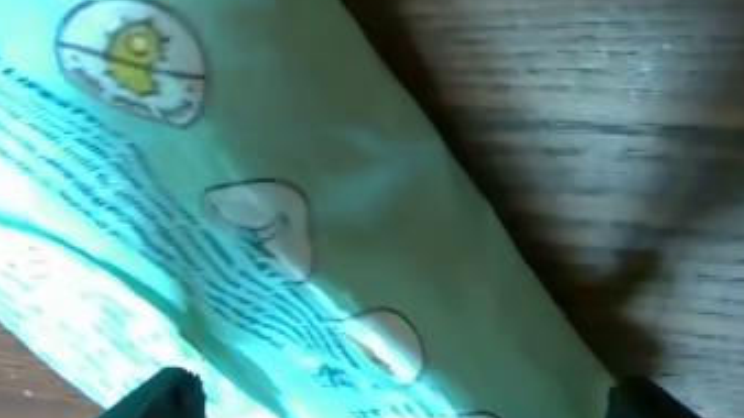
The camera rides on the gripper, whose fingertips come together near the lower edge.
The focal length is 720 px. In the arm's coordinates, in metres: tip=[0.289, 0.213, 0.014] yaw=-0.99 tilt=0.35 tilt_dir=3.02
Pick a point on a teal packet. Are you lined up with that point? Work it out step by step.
Teal packet: pixel (71, 64)
Going straight down, the gripper lands at: (408, 408)
Gap right in the image ~ -0.036 m
Gap up in the image ~ 0.047 m
Image right, in the arm's axes = (cos(yaw), sin(yaw)) = (cos(-0.99), sin(-0.99)) = (0.549, -0.836)
Image up, in the arm's axes = (-sin(yaw), cos(yaw)) = (0.836, 0.549)
Move = gap right * image right + gap up * image up = -0.036 * (0.549, -0.836) + 0.047 * (0.836, 0.549) = (0.020, 0.056) m
New position = tip + move = (0.289, 0.213) + (0.020, 0.056) = (0.309, 0.269) m
Length of the move = sqrt(0.020**2 + 0.056**2) = 0.059 m
Lined up (within 0.02 m)? 0.059 >= 0.02, so no
